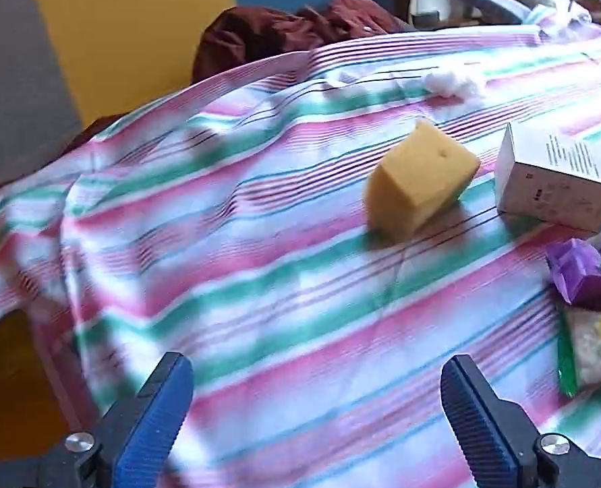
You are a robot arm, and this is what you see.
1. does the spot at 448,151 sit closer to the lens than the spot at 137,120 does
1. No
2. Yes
2
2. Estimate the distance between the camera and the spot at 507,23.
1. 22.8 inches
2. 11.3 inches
1
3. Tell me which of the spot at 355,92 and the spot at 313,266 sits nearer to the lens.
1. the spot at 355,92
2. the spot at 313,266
2
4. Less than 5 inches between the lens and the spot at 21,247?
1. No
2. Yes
1
